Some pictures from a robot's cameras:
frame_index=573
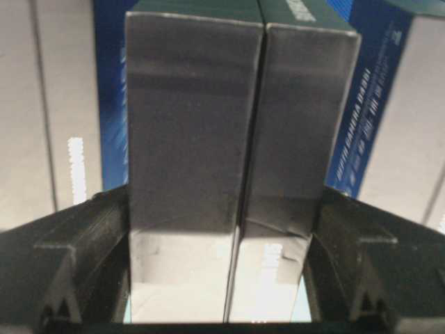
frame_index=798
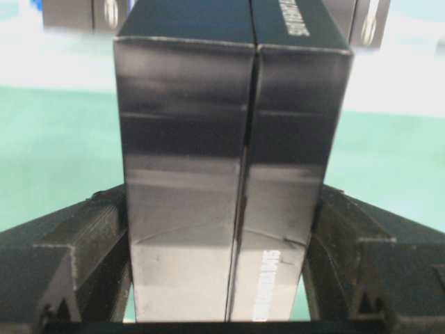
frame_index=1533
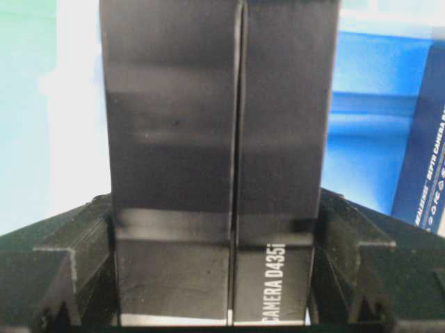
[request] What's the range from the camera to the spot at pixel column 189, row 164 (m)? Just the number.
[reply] 0.11
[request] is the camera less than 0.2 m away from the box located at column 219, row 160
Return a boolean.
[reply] true
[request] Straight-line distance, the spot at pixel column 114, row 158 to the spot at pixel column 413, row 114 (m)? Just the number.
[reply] 0.30
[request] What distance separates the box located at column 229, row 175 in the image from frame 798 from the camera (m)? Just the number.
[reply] 0.11
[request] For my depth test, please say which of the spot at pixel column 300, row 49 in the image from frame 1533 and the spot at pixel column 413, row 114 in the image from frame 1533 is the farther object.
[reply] spot at pixel column 413, row 114 in the image from frame 1533
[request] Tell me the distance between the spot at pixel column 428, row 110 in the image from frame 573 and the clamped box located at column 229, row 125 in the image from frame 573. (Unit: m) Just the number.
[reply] 0.10
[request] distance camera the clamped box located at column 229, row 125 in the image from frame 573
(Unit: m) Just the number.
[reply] 0.11
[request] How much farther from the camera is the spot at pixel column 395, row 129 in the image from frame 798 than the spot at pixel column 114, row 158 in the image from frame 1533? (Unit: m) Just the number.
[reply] 0.32
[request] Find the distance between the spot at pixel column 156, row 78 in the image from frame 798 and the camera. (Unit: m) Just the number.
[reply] 0.10
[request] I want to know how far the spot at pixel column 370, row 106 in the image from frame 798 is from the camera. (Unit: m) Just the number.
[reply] 0.42
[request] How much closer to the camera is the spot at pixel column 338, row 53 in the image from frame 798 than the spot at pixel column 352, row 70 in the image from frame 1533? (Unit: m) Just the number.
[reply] 0.24
